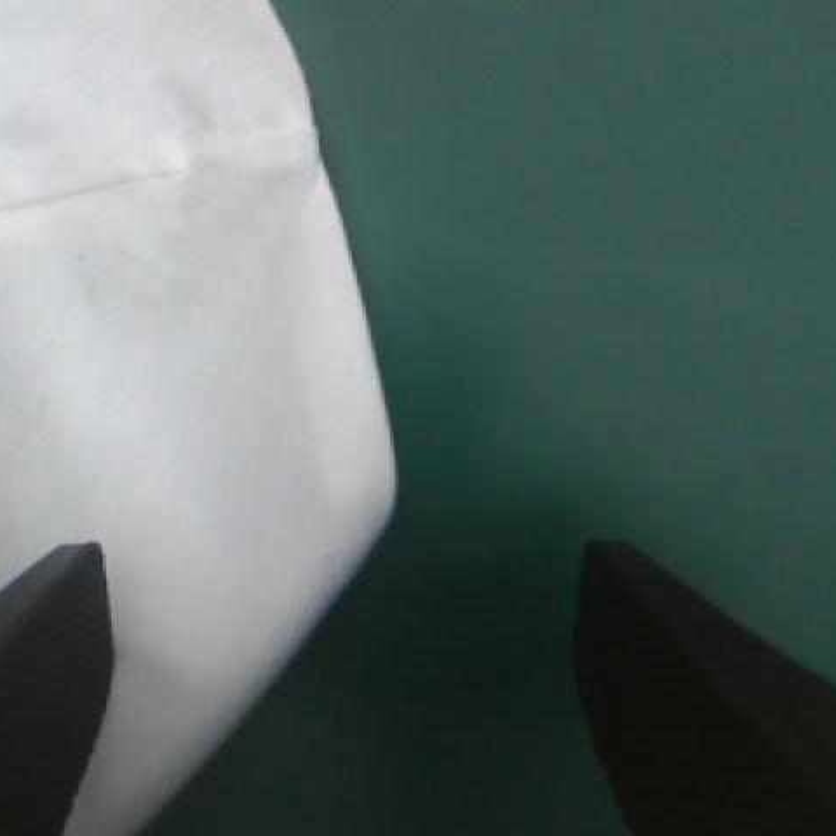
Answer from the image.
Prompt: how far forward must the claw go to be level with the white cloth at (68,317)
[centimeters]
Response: approximately 4.2 centimetres

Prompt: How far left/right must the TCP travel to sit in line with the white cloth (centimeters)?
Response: 4.7 centimetres to the left

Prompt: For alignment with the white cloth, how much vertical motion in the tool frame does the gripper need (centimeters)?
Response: 3.0 centimetres up

